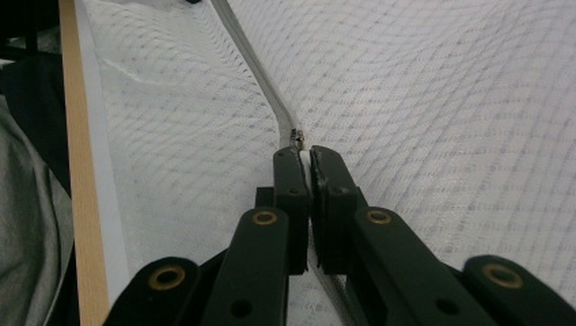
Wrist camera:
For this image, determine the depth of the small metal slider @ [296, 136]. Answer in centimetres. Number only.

14.1

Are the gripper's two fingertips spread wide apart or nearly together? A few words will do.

Nearly together

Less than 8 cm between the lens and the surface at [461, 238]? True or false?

False.

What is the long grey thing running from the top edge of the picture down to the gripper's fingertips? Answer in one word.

Zipper

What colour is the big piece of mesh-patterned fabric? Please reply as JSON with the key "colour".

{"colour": "white"}

